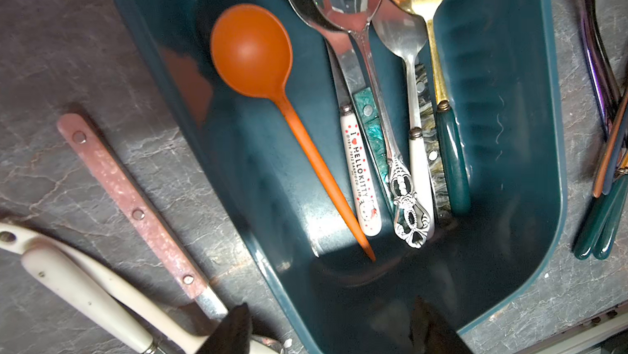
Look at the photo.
You point straight at the storage box at (510, 84) after moving one hundred millimetres to the right and fifty-two millimetres up.
Projected onto the approach axis, the distance from the fingertips to the storage box at (510, 84) comes to ninety-six millimetres.
